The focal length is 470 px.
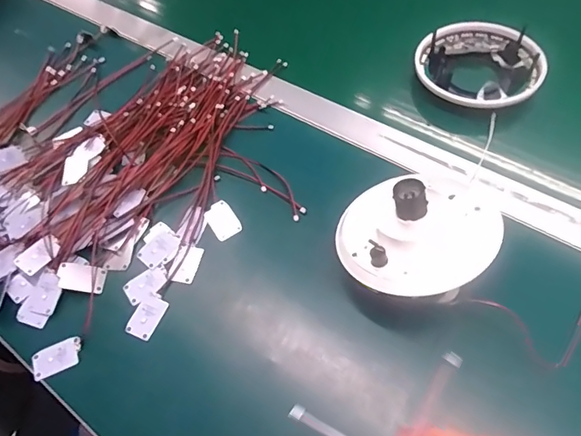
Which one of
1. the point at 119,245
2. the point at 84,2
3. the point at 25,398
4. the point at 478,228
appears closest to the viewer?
the point at 478,228

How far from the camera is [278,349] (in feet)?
1.236

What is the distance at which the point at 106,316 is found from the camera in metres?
0.405

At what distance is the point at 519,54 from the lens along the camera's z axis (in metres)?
0.523

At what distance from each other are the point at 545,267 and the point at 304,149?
0.805 feet

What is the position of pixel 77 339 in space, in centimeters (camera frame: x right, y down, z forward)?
(-18.1, 10.3, 39.8)

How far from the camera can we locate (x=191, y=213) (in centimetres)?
45.7

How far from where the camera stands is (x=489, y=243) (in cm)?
35.1

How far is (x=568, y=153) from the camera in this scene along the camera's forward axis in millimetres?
1181

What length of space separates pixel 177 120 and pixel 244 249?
17.6 cm

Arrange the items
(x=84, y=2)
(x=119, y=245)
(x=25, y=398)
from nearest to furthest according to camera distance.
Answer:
(x=119, y=245) < (x=25, y=398) < (x=84, y=2)

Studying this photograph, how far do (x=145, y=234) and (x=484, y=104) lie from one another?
0.371 meters

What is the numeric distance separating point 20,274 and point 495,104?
49.3 centimetres

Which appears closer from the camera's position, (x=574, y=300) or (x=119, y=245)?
(x=574, y=300)

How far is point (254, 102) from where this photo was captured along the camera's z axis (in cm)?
52.6

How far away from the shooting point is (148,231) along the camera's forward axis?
45.3cm

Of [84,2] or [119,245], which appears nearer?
[119,245]

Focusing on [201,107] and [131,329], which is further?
[201,107]

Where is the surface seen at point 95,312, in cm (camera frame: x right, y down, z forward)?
(-16.9, 8.2, 40.7)

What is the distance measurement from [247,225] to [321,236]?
0.239ft

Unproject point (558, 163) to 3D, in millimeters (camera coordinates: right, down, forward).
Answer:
(688, -140, 1206)

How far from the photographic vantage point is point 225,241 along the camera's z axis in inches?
17.28

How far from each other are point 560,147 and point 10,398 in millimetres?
1355
